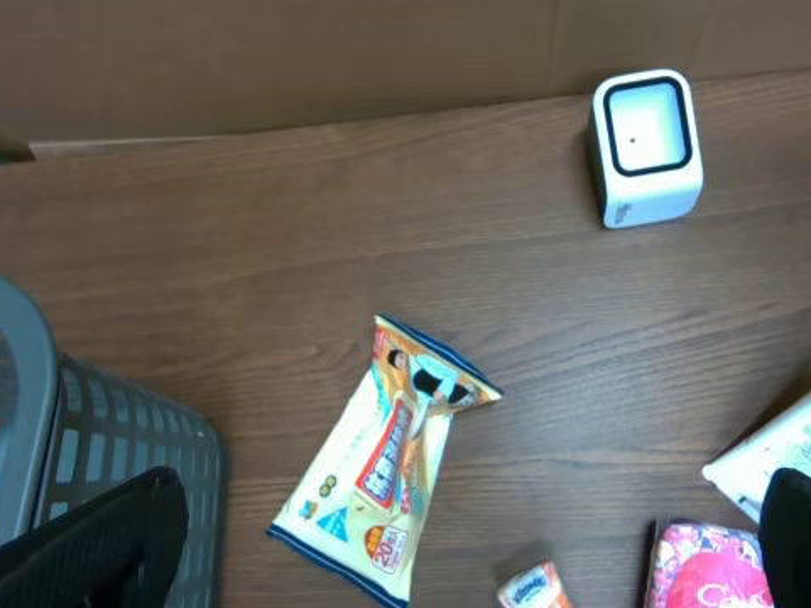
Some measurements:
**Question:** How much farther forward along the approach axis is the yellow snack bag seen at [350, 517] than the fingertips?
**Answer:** Still 26.4 cm.

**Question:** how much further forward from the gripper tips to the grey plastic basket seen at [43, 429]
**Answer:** Around 12.7 cm forward.

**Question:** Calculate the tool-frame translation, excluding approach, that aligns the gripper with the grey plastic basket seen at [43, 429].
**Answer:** Go 19.2 cm left and 8.8 cm down.

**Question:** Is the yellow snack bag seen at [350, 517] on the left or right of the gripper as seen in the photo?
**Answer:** My answer: left.

